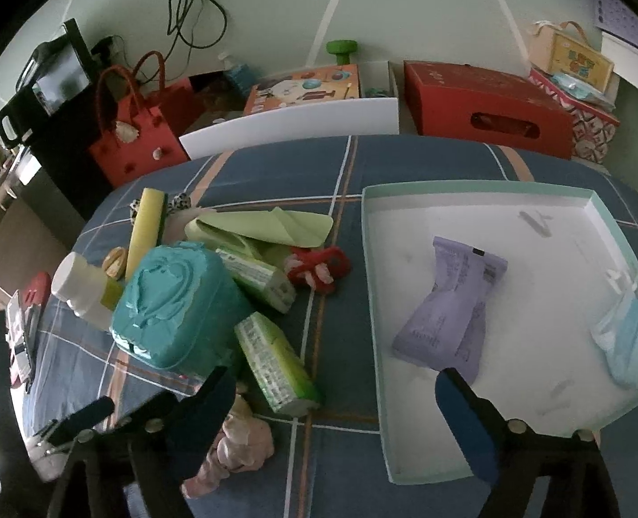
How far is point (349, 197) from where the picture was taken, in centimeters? 28.7 centimeters
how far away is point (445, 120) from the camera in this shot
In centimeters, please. 39.9 centimeters
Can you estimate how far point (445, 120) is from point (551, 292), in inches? 14.0 inches
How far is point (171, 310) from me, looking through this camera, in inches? 5.5 inches
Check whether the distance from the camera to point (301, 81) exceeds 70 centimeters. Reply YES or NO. NO
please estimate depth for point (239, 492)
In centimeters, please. 13.6 centimeters
